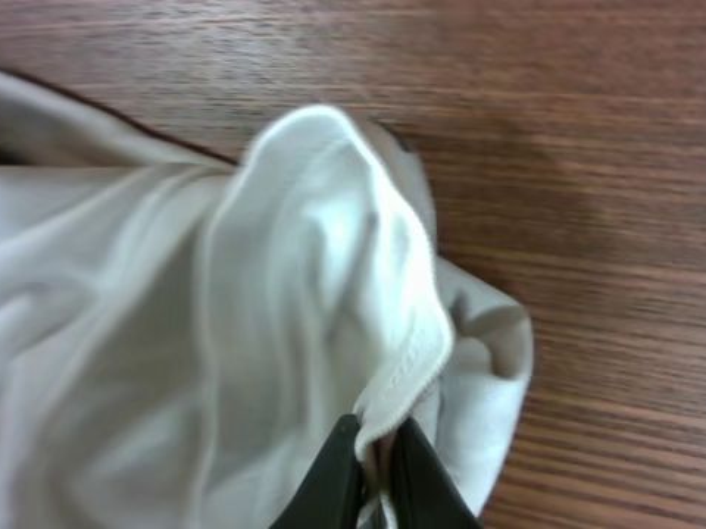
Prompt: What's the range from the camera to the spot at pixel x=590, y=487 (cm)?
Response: 11.8

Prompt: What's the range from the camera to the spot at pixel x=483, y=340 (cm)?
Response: 10.7

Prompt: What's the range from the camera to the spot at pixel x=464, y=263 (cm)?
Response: 10.9

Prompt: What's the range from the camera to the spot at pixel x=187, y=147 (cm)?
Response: 12.6

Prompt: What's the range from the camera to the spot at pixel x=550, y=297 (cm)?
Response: 10.5

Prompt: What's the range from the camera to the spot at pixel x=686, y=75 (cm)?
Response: 8.1

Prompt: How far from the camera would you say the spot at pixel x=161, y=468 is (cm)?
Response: 14.6

